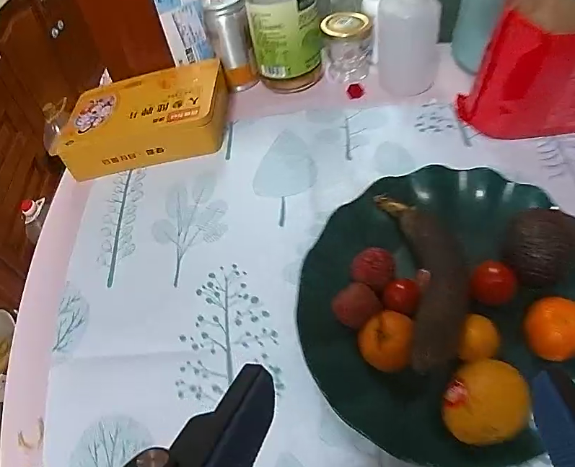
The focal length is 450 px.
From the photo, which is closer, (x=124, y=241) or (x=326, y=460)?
(x=326, y=460)

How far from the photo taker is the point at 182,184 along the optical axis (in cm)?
42.9

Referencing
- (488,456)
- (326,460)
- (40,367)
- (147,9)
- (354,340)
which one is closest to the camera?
(488,456)

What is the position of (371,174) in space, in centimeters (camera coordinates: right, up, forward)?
(7.5, 5.4, 39.6)

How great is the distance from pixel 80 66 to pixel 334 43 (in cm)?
152.2

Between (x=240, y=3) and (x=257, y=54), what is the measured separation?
0.196 feet

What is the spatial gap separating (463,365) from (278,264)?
0.165 meters

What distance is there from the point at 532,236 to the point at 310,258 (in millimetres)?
161

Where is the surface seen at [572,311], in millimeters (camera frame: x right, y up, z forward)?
(190, -52, 251)

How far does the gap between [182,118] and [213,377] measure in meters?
0.239

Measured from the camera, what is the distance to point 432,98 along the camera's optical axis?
17.44 inches

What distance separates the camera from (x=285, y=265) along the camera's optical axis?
35.8 cm

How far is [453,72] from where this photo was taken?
1.530 ft

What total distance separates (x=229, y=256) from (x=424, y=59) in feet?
0.903

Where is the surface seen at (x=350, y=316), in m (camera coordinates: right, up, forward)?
(0.042, -0.056, 0.294)

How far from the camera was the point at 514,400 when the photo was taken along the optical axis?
22.3 centimetres

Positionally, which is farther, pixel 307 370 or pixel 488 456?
pixel 307 370

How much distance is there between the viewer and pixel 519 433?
0.780 feet

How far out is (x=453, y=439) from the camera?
24.7 centimetres

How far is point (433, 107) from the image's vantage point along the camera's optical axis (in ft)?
1.428

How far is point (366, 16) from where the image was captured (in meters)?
0.435

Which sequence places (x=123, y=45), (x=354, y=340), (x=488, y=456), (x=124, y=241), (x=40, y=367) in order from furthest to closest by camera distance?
(x=123, y=45)
(x=124, y=241)
(x=40, y=367)
(x=354, y=340)
(x=488, y=456)

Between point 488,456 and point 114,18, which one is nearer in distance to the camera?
point 488,456
